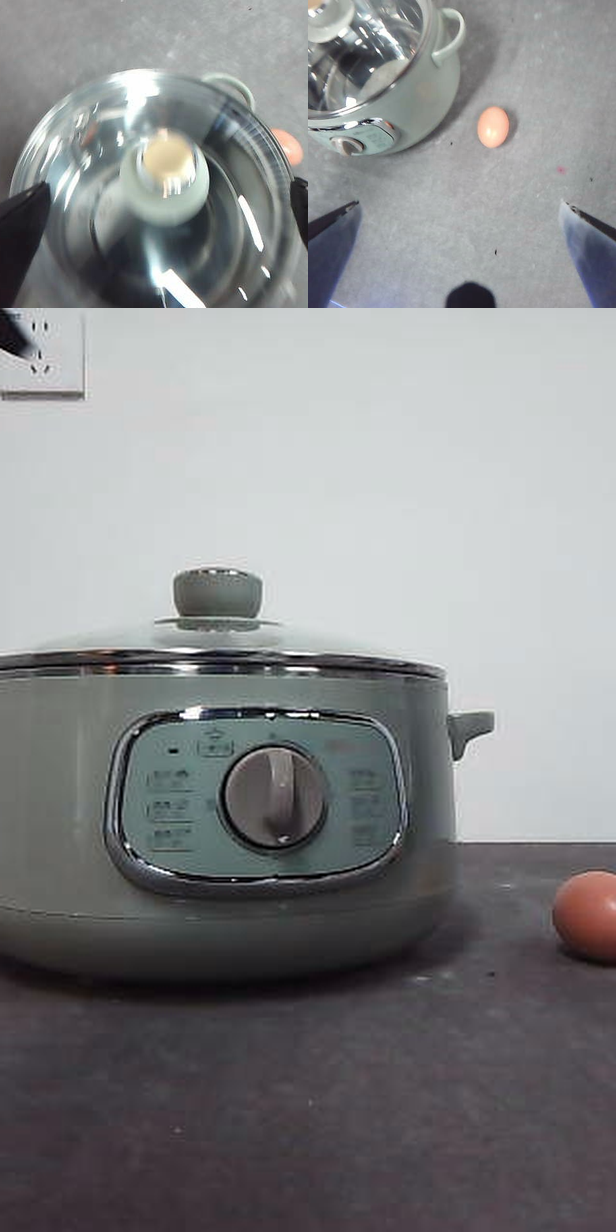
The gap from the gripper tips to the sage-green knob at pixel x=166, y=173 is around 12 centimeters.
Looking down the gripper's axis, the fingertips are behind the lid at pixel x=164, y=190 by 11 centimeters.
